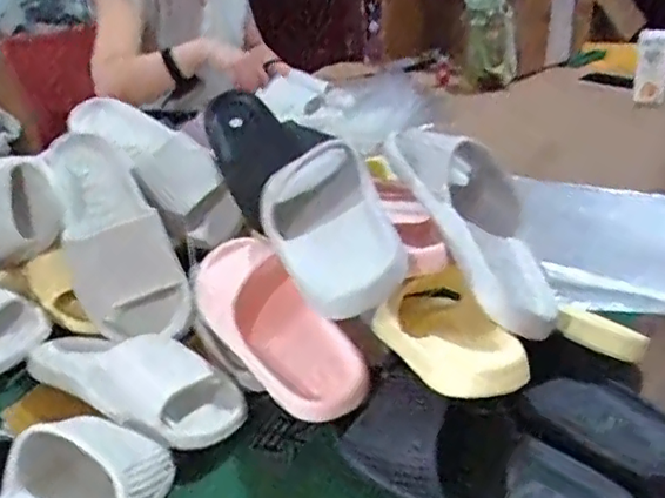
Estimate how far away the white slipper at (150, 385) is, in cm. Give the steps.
Opposite edges: (54, 339), (238, 429)
True span across the view ≈ 19.8 cm
Span in the image = √((238 − 54)² + (429 − 339)²) = 205 px
Focal length ≈ 710 px
Depth = focal length × true span / span in the image = 710 × 19.8 / 205 = 68.6 cm
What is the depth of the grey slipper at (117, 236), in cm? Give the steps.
Opposite edges: (65, 134), (153, 333)
True span across the view ≈ 24.4 cm
Span in the image = √((153 − 65)² + (333 − 134)²) = 218 px
Depth = focal length × true span / span in the image = 710 × 24.4 / 218 = 79.5 cm
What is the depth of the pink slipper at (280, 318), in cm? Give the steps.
Opposite edges: (210, 252), (347, 414)
True span across the view ≈ 20.3 cm
Span in the image = √((347 − 210)² + (414 − 252)²) = 212 px
Depth = focal length × true span / span in the image = 710 × 20.3 / 212 = 68.0 cm
